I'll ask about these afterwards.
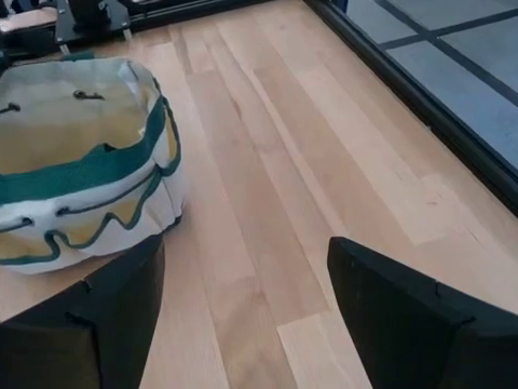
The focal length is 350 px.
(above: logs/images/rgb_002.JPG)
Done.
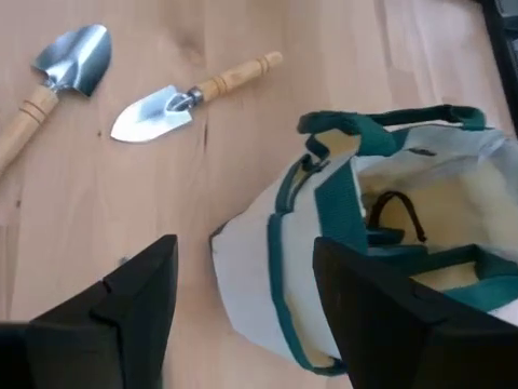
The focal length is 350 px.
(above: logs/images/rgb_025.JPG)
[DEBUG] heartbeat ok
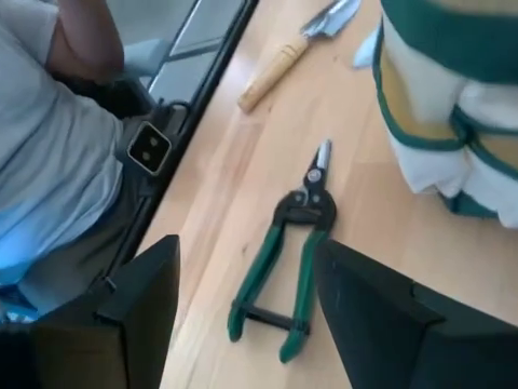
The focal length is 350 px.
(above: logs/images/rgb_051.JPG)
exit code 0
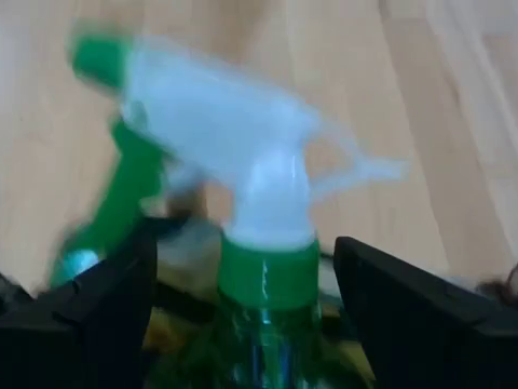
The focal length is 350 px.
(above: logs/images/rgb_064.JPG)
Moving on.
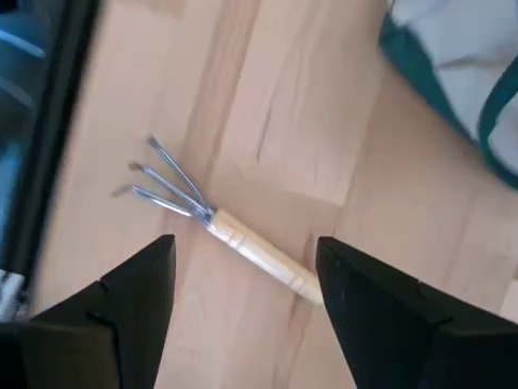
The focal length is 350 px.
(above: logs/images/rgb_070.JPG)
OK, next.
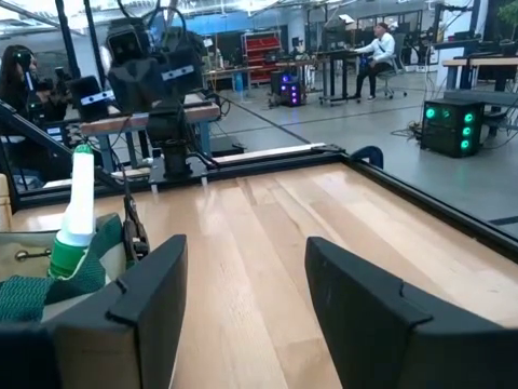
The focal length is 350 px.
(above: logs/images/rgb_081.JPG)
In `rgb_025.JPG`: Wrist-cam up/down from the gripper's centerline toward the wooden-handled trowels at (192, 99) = up
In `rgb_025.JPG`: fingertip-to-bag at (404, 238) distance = 0.249 meters
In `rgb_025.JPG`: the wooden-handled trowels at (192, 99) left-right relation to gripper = left
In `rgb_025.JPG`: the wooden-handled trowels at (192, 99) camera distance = 0.303 meters
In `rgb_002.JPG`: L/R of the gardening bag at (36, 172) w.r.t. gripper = left
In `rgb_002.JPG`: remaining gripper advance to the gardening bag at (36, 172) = 0.127 meters
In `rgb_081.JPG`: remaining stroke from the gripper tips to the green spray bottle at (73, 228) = 0.106 meters
